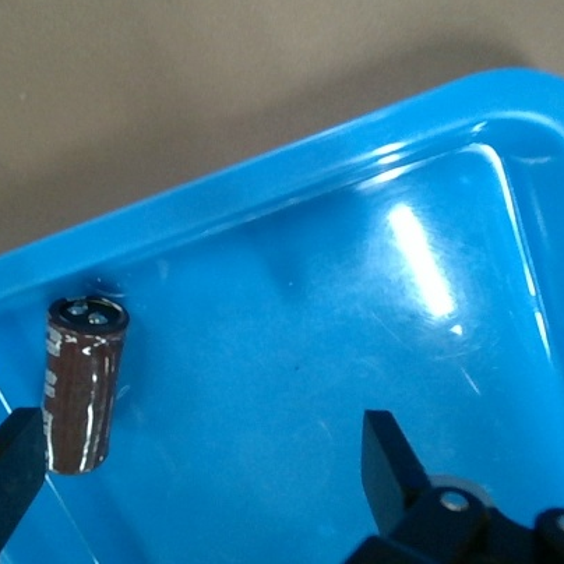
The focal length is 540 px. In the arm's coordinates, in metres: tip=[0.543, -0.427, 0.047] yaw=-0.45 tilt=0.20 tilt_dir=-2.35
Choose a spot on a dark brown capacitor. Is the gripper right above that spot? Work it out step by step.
Dark brown capacitor: at (85, 327)
Where the gripper would land: (219, 358)
Error right in the image ~ -0.044 m
Error up in the image ~ 0.023 m
Image right, in the arm's axes = (cos(yaw), sin(yaw)) = (cos(-0.45), sin(-0.45)) = (0.900, -0.435)
Image up, in the arm's axes = (-sin(yaw), cos(yaw)) = (0.435, 0.900)
Move = error right * image right + error up * image up = -0.044 * (0.900, -0.435) + 0.023 * (0.435, 0.900) = (-0.030, 0.040) m
Target = tip + move = (0.543, -0.427) + (-0.030, 0.040) = (0.513, -0.387) m
Length of the move = sqrt((-0.030)**2 + 0.040**2) = 0.050 m
Lined up (within 0.02 m)? 0.050 >= 0.02, so no
